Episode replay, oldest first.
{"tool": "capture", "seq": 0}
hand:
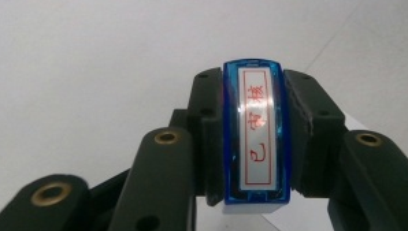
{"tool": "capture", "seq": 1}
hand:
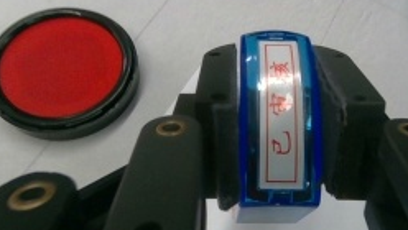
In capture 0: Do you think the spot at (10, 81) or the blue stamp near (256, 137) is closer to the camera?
the blue stamp near (256, 137)
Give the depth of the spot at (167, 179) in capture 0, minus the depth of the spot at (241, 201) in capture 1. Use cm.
-2.8 cm
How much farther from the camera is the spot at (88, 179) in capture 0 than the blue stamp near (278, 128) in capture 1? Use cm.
10.6 cm
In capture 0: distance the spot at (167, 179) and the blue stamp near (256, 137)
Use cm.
3.9 cm
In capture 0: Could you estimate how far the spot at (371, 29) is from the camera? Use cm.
26.4 cm
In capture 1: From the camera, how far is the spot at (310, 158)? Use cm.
8.8 cm
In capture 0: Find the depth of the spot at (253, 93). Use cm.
10.0 cm
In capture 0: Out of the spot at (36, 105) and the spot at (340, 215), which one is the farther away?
the spot at (36, 105)
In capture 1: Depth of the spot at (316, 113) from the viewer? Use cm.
9.1 cm
